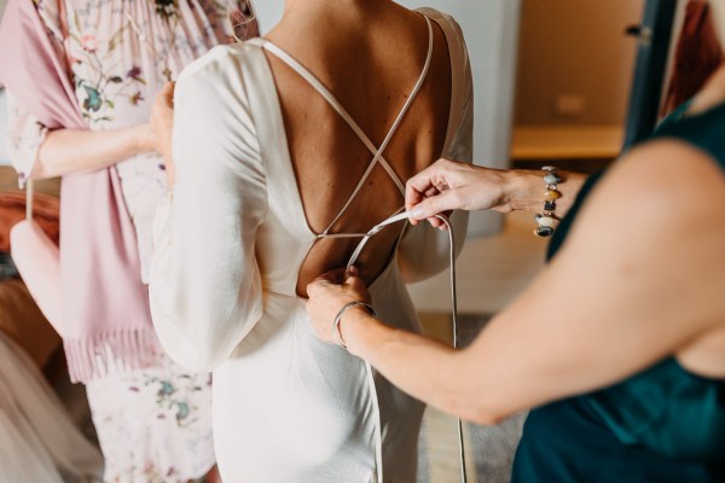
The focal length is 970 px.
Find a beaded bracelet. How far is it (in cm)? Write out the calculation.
Position in the image: (549, 203)
Opposite edges: (543, 236), (554, 167)
Span in the image = √((554 − 543)² + (236 − 167)²) = 70 px
Physical span ≈ 7.5 cm
Distance = focal length × physical span ÷ span in the image = 970 × 7.5 ÷ 70 = 103.9 cm
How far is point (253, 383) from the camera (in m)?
1.025
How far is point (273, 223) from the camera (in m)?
0.914
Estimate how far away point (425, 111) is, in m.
0.971
